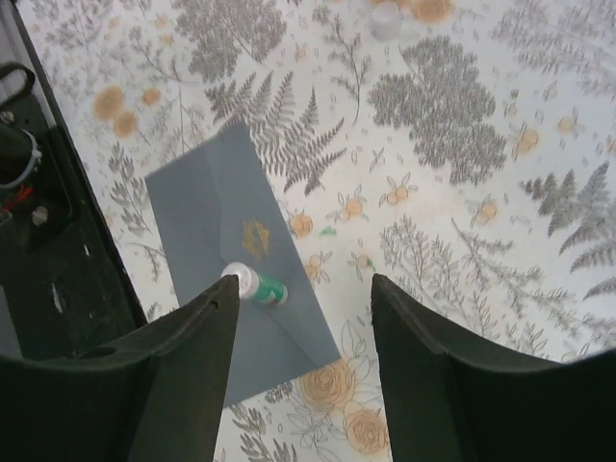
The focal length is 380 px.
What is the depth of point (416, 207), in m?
0.28
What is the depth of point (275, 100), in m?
0.34
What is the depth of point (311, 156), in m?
0.31
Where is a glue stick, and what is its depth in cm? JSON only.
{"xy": [257, 288], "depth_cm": 22.7}
